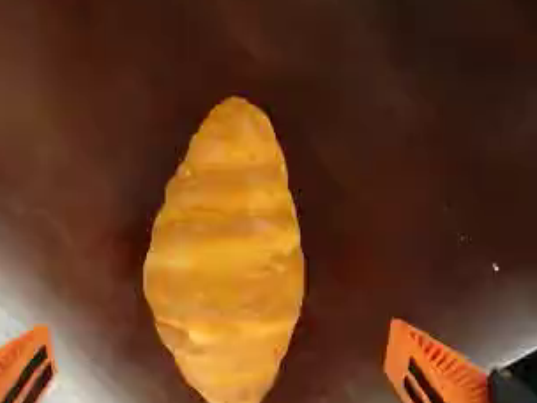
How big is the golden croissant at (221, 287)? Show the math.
Physical size ≈ 11.8 cm
Edges: (198, 388), (263, 113)
Size in the image = sqrt((263 - 198)^2 + (388 - 113)^2) = 283 px
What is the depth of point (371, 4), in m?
0.168
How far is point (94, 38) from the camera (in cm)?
17.7
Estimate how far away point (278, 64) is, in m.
0.177
